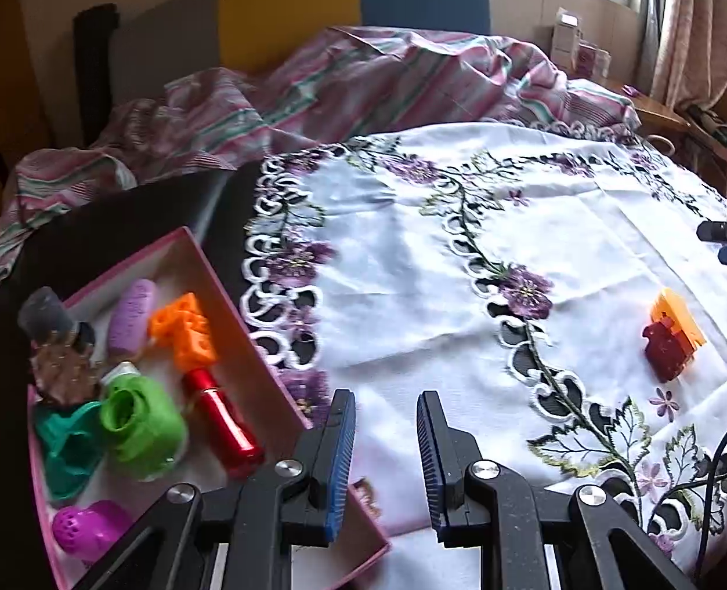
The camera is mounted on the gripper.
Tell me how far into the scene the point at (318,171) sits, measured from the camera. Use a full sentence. The picture puts the point at (318,171) at a depth of 15.7 inches.
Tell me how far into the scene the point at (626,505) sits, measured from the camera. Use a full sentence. The picture puts the point at (626,505) at a depth of 5.3 inches.
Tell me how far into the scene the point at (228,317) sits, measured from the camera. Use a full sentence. The picture puts the point at (228,317) at a depth of 8.8 inches.
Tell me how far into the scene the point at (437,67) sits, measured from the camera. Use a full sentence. The picture puts the point at (437,67) at a depth of 20.3 inches.
